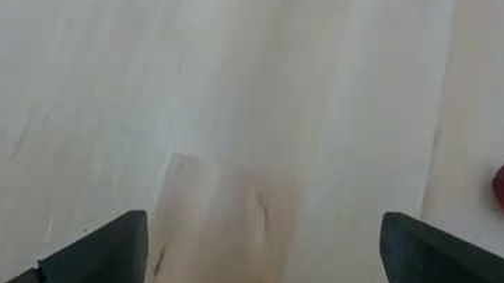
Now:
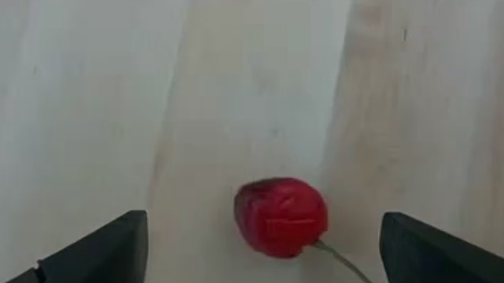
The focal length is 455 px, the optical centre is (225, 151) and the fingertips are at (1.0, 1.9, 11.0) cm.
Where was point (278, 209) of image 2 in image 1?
out of view
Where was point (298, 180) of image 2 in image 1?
out of view
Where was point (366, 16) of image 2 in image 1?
out of view
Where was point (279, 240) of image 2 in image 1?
out of view
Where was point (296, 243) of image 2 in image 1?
out of view
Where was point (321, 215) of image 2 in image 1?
out of view
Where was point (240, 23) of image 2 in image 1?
[483, 46]
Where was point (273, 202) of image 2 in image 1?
out of view
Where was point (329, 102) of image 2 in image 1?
out of view
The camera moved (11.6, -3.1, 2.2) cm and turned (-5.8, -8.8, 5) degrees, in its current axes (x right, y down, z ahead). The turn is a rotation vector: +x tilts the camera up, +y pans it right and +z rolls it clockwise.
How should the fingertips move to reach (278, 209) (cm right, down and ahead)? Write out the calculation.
In image 1: out of view, so can't triangulate
Depth ≈ 11.3 cm
Right of the camera = (x - centre x) × depth / focal length = (278 - 225) × 11.3 / 455 = 1.3 cm
Down from the camera = (y - centre y) × depth / focal length = (209 - 151) × 11.3 / 455 = 1.4 cm
Offset = (right, down, depth) - fingertips = (1.3, 1.4, 11.3) - (1.0, 1.9, 11.0) = (0.3, -0.5, 0.3) cm
Would the fingertips close on that exact spot? yes
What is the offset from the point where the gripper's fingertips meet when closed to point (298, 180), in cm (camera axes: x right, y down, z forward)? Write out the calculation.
In image 1: out of view, so can't triangulate
Depth ≈ 11.8 cm
Right of the camera = (x - centre x) × depth / focal length = (298 - 225) × 11.8 / 455 = 1.9 cm
Down from the camera = (y - centre y) × depth / focal length = (180 - 151) × 11.8 / 455 = 0.8 cm
Offset = (right, down, depth) - fingertips = (1.9, 0.8, 11.8) - (1.0, 1.9, 11.0) = (0.9, -1.1, 0.8) cm
Would the fingertips close on that exact spot? maybe
